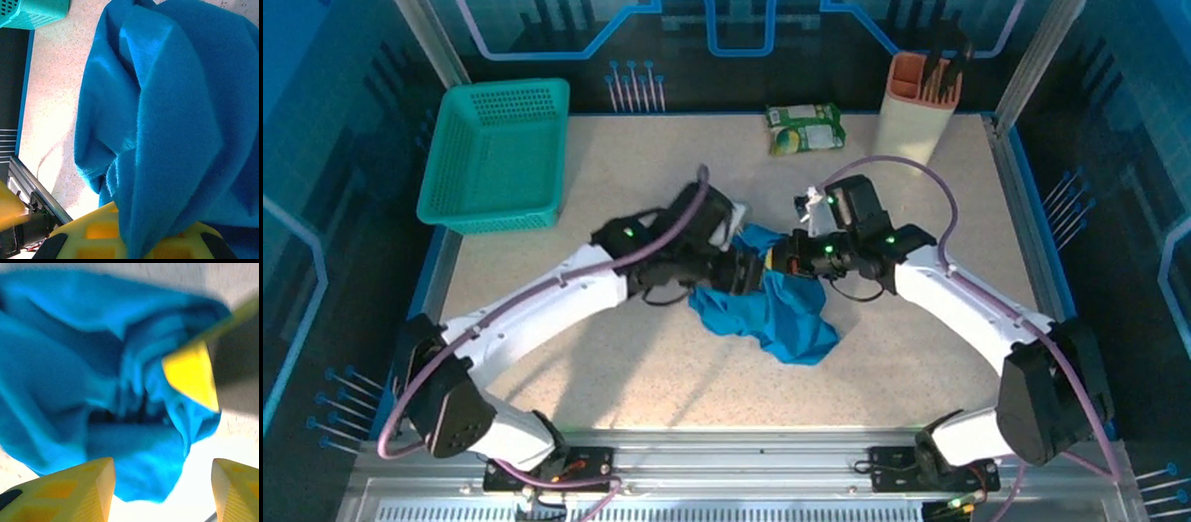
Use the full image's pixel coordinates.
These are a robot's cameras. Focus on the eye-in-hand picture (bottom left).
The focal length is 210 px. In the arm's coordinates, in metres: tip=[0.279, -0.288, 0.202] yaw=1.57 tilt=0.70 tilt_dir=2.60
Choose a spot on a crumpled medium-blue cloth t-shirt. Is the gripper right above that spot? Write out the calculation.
Crumpled medium-blue cloth t-shirt: pixel (57, 371)
Spot straight below the gripper: (130, 450)
Error right in the picture ≈ -0.050 m
Error up in the picture ≈ 0.054 m
Picture right, in the arm's axes = (cos(yaw), sin(yaw)) = (cos(1.57), sin(1.57)) = (0.001, 1.000)
Picture up, in the arm's axes = (-sin(yaw), cos(yaw)) = (-1.000, 0.001)
Move = error right × picture right + error up × picture up = -0.050 × (0.001, 1.000) + 0.054 × (-1.000, 0.001) = (-0.054, -0.050) m
Goal = tip + move = (0.279, -0.288) + (-0.054, -0.050) = (0.225, -0.338) m
Length of the move = √((-0.054)² + (-0.050)²) = 0.074 m
Lined up (within 0.02 m)? 0.074 ≥ 0.02, so no
